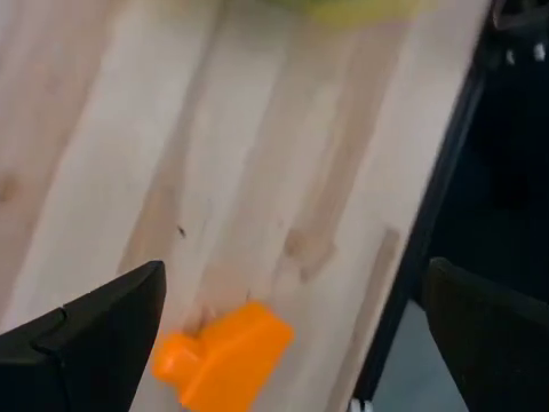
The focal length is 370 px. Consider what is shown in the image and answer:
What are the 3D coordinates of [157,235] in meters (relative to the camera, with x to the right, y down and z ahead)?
(-0.067, 0.017, 0.207)

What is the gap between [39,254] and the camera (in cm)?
18.4

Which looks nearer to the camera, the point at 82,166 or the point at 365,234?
the point at 82,166

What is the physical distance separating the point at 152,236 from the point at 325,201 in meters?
0.113

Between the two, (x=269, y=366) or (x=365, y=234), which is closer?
(x=269, y=366)

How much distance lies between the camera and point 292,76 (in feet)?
0.753

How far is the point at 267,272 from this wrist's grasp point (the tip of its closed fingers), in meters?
0.131

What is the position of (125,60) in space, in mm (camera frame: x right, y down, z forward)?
(-78, -76, 190)

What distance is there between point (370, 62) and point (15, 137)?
21.5 cm

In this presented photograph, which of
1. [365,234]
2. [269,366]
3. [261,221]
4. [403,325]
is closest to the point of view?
[269,366]

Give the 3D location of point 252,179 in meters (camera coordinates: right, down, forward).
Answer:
(-0.014, -0.016, 0.226)

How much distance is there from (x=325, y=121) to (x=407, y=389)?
22.6 cm

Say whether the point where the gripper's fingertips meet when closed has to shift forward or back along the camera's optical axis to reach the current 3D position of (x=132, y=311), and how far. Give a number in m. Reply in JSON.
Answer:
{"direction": "back", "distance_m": 0.027}

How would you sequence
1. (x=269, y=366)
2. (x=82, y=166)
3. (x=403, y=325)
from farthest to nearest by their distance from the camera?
(x=403, y=325) > (x=269, y=366) > (x=82, y=166)

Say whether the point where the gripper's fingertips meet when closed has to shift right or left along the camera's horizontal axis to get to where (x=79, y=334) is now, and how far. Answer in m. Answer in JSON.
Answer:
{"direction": "left", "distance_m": 0.040}

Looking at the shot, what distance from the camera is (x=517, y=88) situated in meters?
0.287

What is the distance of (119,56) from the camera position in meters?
0.189

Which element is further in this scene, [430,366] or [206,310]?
[430,366]

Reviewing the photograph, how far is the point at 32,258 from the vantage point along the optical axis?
0.182 m

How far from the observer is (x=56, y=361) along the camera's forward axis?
0.057 m

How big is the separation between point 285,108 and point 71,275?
15.5cm

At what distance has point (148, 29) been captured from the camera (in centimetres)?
19.3

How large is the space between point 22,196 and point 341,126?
0.190 metres

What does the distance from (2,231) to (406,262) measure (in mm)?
260

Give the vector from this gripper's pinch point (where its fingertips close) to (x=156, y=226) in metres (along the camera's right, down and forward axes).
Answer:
(-0.072, -0.009, 0.096)

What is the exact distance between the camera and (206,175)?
8.45 inches

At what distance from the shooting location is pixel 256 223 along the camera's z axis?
0.757 ft
